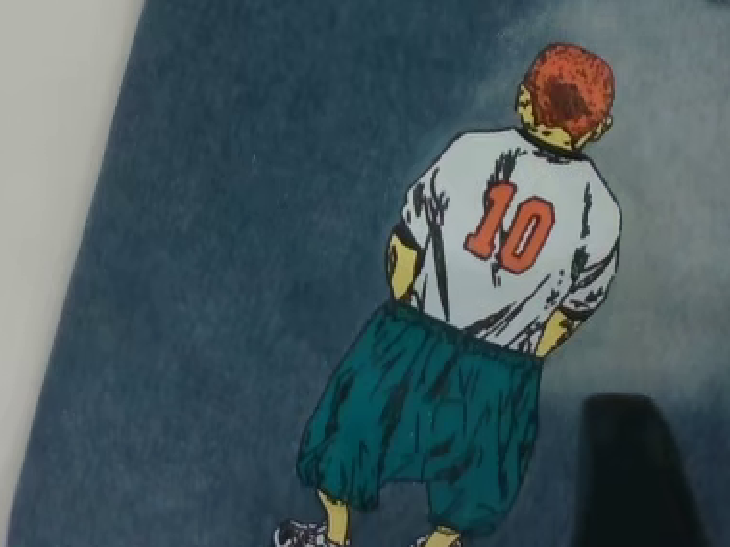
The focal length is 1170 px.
### Tell me if point (18, 294) is nearer to the camera than 600 millimetres.
Yes

### What distance is point (527, 503) from the camera at? Report lengths in mm. Digits only.
342

### Work out how far point (627, 250) is from point (18, 294). Report lengths in mm. Digits only.
177

### Let me check the distance from point (212, 490) to point (725, 292). Report lengths in mm. Digits only.
159

